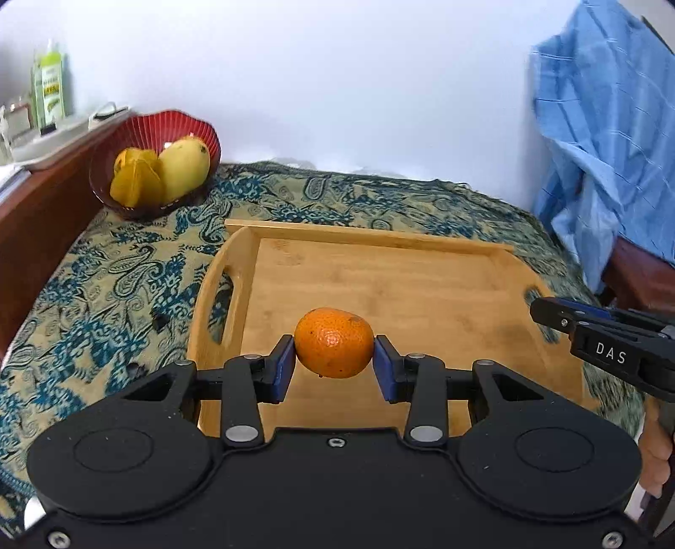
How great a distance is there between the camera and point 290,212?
427mm

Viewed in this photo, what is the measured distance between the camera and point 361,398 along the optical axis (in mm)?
227

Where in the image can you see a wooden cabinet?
(39, 211)

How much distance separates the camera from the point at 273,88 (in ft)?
1.782

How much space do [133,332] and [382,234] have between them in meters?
0.288

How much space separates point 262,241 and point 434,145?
0.479 metres

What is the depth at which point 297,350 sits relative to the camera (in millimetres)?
145

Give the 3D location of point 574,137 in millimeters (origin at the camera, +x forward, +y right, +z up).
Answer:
(503, 528, 284)

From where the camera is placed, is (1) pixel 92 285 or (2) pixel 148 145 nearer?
(1) pixel 92 285

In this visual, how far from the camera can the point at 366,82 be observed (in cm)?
54.7

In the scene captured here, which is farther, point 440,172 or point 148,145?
point 440,172

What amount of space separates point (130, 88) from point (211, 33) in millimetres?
216

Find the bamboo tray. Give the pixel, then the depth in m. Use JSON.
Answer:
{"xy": [380, 250], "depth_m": 0.367}

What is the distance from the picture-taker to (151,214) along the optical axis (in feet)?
1.248

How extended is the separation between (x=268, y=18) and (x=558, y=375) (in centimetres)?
70.6

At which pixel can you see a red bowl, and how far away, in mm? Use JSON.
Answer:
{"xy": [185, 126], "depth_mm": 456}

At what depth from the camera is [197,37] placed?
0.453m

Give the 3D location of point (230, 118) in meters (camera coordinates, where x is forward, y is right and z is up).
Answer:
(0.572, -0.216, 0.302)

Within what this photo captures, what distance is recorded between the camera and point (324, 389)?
22.9cm

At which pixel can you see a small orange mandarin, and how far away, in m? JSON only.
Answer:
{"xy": [333, 341], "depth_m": 0.137}

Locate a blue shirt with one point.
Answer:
(612, 148)

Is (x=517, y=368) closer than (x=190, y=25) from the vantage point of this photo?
Yes

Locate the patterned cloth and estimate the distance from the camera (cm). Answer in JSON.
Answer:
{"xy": [106, 275], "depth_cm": 29.4}
